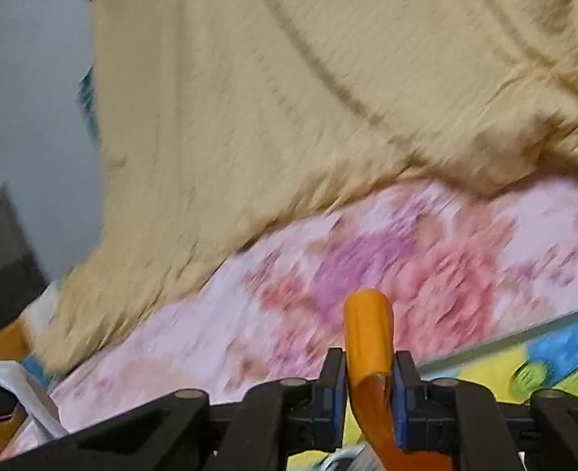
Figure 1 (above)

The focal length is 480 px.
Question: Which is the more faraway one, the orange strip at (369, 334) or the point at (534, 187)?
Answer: point at (534, 187)

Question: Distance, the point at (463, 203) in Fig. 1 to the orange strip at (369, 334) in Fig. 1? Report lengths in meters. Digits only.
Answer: 0.467

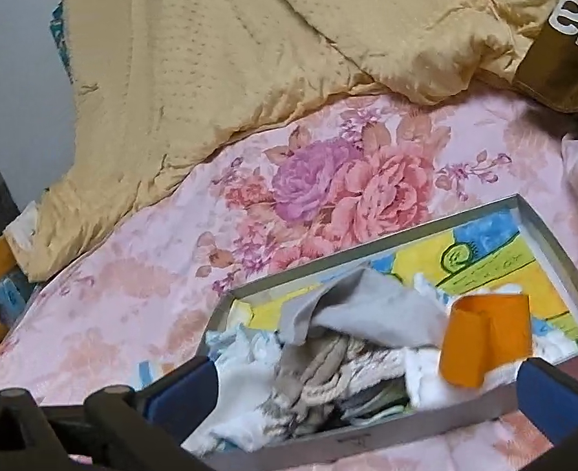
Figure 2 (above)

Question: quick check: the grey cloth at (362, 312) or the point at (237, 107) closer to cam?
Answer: grey cloth at (362, 312)

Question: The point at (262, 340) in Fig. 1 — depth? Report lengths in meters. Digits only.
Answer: 0.566

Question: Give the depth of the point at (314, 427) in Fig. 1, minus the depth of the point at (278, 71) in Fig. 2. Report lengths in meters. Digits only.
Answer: -0.653

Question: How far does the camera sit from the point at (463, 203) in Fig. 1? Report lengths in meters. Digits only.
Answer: 0.557

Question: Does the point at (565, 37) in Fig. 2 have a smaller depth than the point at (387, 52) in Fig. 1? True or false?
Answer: true

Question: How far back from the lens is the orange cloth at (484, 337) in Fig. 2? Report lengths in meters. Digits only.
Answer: 0.237

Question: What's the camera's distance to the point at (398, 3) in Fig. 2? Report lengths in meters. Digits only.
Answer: 0.714

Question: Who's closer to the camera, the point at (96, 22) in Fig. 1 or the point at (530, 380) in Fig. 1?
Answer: point at (530, 380) in Fig. 1

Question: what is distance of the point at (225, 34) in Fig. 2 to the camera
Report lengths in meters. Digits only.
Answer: 0.837

